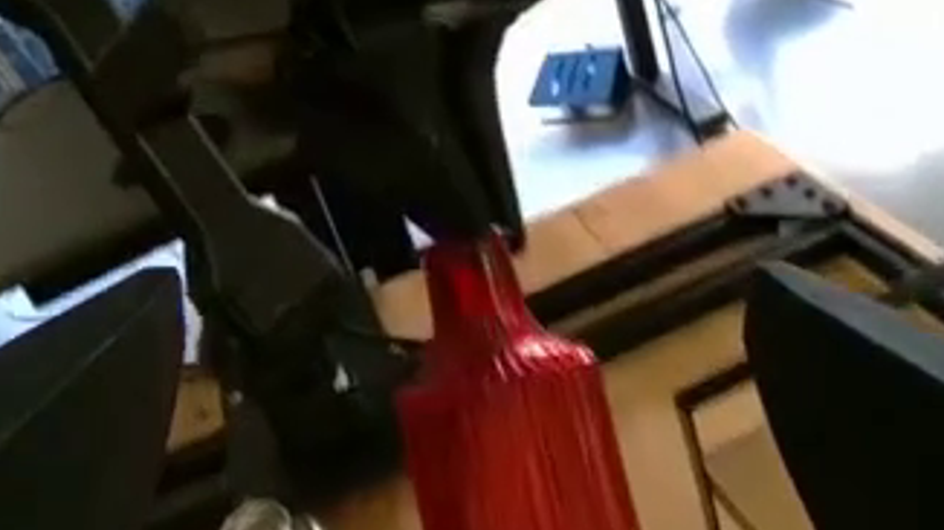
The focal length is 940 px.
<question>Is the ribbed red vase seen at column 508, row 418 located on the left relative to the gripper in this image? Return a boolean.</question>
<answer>false</answer>
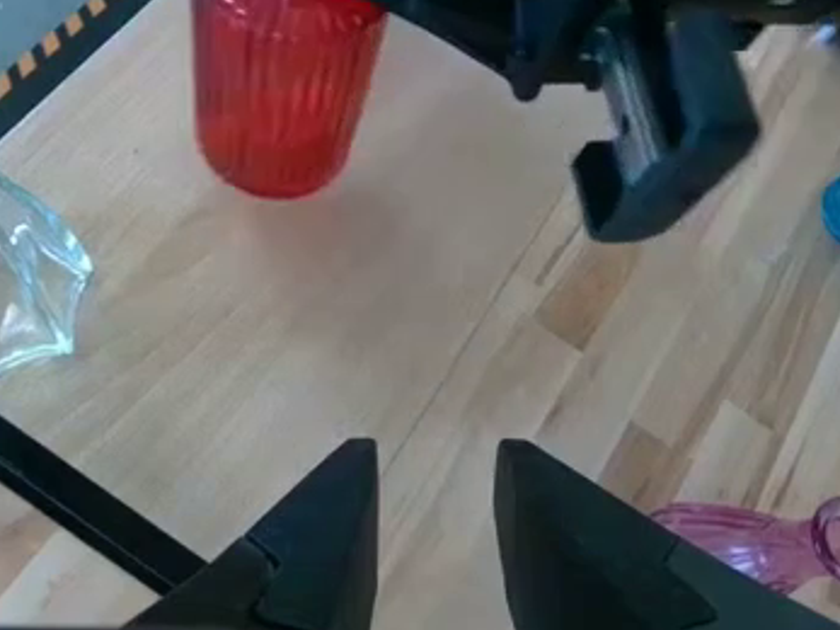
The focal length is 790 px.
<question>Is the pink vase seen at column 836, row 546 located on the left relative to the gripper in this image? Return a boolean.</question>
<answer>false</answer>
